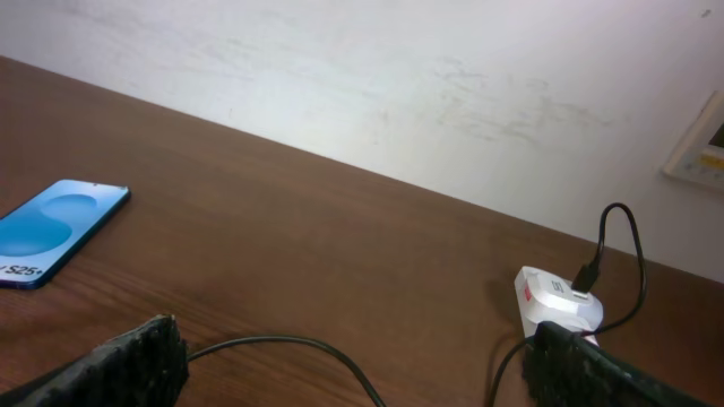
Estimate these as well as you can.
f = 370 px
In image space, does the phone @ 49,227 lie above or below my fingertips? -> Above
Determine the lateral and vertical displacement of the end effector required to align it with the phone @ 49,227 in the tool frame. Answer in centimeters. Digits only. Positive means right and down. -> [-28.4, 8.8]
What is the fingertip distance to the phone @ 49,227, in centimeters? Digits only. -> 36.9
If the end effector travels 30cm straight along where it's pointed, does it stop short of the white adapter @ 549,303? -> No
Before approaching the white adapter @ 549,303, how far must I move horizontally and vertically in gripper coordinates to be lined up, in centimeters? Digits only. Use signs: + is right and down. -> [17.4, 15.3]
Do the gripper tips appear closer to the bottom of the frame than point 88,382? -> No
